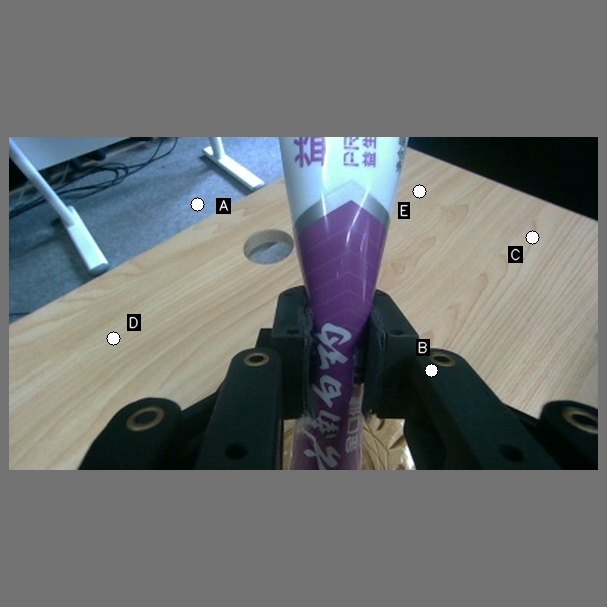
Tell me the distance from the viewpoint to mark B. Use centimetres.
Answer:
6.9
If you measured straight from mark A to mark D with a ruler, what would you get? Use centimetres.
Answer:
126.1
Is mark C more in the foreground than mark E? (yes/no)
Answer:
yes
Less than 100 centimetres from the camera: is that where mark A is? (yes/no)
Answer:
no
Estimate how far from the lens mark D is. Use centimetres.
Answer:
24.2
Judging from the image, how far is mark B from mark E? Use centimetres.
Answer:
31.8
